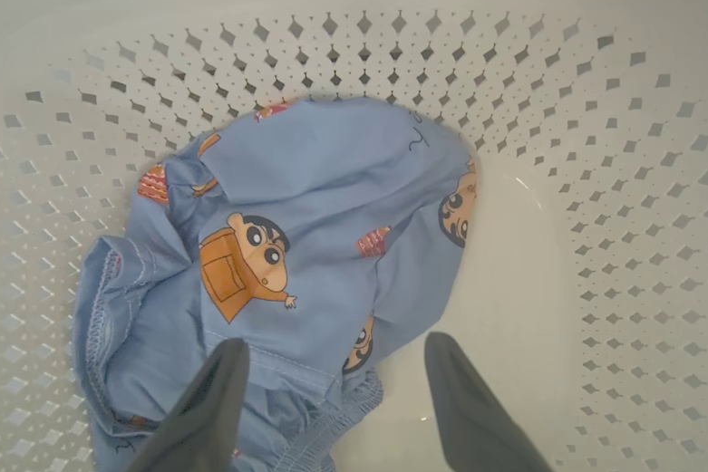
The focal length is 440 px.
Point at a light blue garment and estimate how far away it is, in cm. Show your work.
Location: (314, 188)
Edges: (129, 211), (374, 367)
Span in the image = sqrt((374 - 129)**2 + (367 - 211)**2) = 290 px
Real span ~ 14.6 cm
Distance = focal length * real span / span in the image = 440 * 14.6 / 290 = 22.2 cm
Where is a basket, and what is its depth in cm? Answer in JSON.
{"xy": [587, 134], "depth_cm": 18.9}
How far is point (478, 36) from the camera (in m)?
0.16
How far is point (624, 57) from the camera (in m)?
0.15
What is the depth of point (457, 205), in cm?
22.6
